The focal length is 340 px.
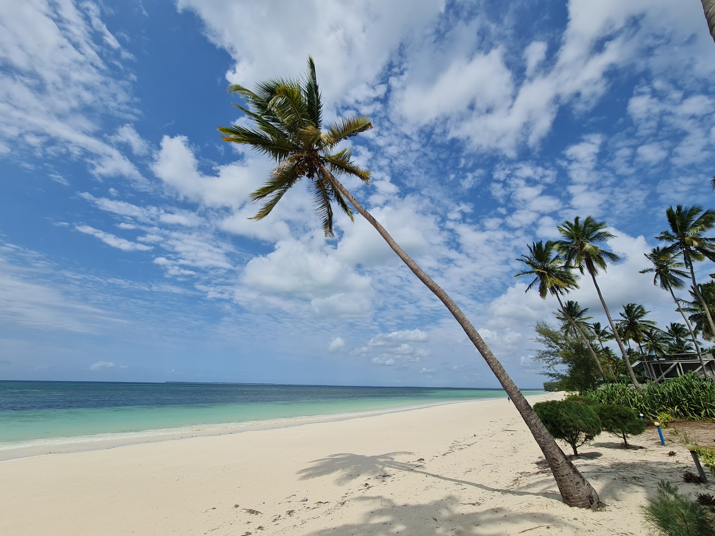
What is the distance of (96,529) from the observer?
19.6ft

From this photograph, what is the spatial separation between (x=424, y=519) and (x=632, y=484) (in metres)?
3.51

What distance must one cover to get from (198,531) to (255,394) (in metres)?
67.8

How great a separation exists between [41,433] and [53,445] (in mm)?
4636

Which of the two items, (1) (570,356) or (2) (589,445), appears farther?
(1) (570,356)

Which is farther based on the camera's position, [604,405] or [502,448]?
[502,448]

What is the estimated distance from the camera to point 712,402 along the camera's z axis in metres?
11.1

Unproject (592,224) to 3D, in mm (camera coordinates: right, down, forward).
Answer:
(15284, -2801, 21891)

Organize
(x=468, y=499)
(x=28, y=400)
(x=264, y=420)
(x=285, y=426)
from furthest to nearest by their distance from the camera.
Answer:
(x=28, y=400)
(x=264, y=420)
(x=285, y=426)
(x=468, y=499)

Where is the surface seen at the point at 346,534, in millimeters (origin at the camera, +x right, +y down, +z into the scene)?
(-162, 3801, 4797)

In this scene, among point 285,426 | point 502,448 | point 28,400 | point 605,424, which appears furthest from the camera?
point 28,400

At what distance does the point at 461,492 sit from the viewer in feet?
20.3

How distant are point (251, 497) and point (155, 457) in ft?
19.7

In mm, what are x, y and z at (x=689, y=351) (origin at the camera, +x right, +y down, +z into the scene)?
(44154, 11090, 44844)

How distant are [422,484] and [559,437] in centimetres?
332

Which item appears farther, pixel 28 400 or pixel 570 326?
pixel 28 400

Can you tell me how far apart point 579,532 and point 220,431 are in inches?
673

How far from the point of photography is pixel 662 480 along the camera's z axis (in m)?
4.68

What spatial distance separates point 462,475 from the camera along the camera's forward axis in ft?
25.1

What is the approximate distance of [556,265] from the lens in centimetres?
2486

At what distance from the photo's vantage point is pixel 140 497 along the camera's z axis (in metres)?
7.44

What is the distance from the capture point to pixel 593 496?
187 inches

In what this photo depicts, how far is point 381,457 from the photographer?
398 inches
